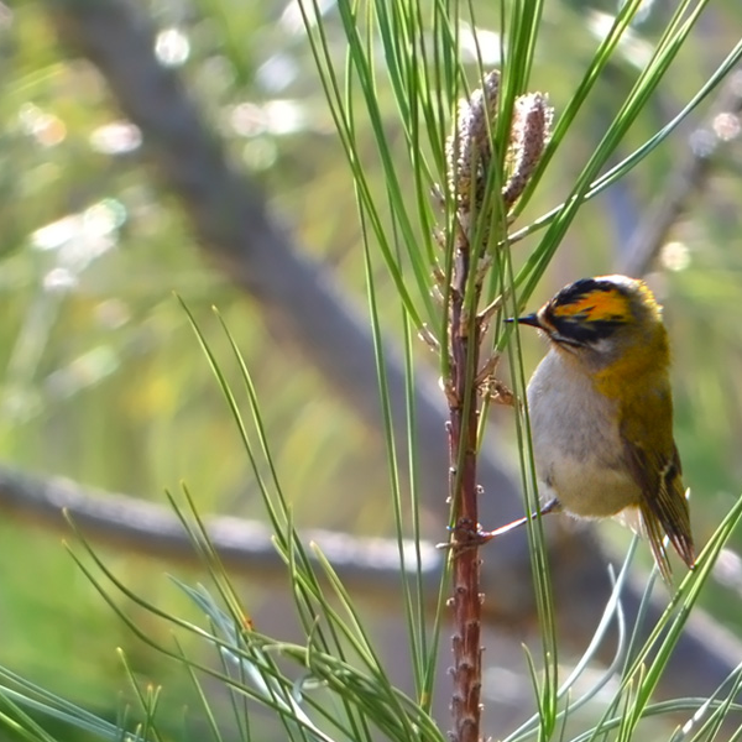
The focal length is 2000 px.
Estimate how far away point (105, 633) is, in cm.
50.5
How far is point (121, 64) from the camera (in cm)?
53.8
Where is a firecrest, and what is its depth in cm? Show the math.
Location: (610, 412)
Opposite edges: (580, 281), (667, 580)
Size in the image = √((667 - 580)² + (580 - 281)²) = 311 px
Real size ≈ 7.2 cm
Depth = focal length · real size / size in the image = 2000 · 7.2 / 311 = 46.3 cm
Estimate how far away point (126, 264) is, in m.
0.58
